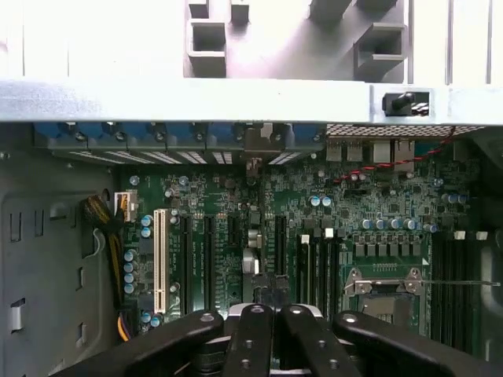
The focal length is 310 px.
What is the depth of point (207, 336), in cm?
9.4
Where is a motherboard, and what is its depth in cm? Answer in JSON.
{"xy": [350, 243], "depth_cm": 27.5}
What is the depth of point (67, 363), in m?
0.192
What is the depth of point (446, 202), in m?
0.280
